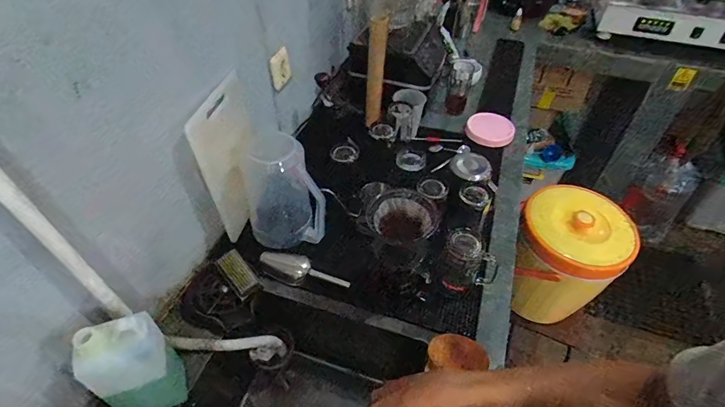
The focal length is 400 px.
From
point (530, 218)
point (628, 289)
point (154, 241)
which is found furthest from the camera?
point (628, 289)

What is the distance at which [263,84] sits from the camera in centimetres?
86.8

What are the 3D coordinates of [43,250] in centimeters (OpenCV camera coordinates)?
(-37.8, 5.6, 47.5)

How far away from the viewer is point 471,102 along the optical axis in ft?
3.895

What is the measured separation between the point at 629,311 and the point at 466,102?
5.290ft

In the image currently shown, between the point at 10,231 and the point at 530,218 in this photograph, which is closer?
the point at 10,231

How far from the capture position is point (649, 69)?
1386 mm

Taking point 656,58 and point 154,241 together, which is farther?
point 656,58

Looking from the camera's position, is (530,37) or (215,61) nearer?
(215,61)

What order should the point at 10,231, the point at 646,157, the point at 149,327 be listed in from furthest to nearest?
1. the point at 646,157
2. the point at 149,327
3. the point at 10,231

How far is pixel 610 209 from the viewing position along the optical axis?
1063mm

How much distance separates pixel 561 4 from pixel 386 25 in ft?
3.237

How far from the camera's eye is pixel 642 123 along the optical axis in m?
1.563

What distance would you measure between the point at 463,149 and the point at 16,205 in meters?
0.882

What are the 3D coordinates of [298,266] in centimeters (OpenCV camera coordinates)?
(-12.5, 12.4, 78.0)

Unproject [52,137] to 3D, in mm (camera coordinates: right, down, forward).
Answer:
(-366, -78, 473)

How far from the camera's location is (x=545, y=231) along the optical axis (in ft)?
3.511

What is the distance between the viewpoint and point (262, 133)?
2.802ft

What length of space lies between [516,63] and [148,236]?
134.3 centimetres

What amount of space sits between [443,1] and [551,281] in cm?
88.7

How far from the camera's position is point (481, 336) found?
71.8 centimetres

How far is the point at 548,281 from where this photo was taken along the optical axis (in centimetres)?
106.7

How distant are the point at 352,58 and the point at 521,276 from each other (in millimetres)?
763
